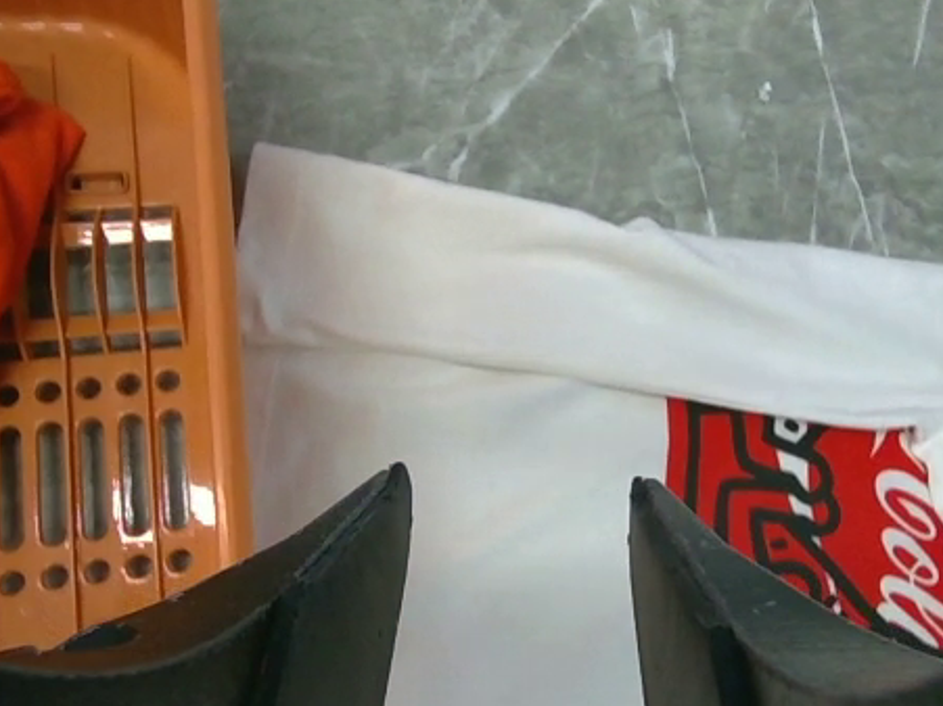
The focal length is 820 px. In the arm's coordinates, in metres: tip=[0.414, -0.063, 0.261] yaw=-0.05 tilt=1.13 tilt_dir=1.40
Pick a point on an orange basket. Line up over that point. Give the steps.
Orange basket: pixel (97, 504)
Spot straight below the gripper: (414, 554)
Gap right in the image ≈ -0.135 m
Gap up in the image ≈ 0.016 m
Image right, in the arm's axes = (cos(yaw), sin(yaw)) = (cos(-0.05), sin(-0.05)) = (0.999, -0.050)
Image up, in the arm's axes = (-sin(yaw), cos(yaw)) = (0.050, 0.999)
Move = gap right · image right + gap up · image up = -0.135 · (0.999, -0.050) + 0.016 · (0.050, 0.999) = (-0.134, 0.023) m
New position = tip + move = (0.414, -0.063) + (-0.134, 0.023) = (0.280, -0.040) m
Length of the move = √((-0.134)² + 0.023²) = 0.136 m
Already lined up (within 0.02 m)? 0.136 ≥ 0.02, so no
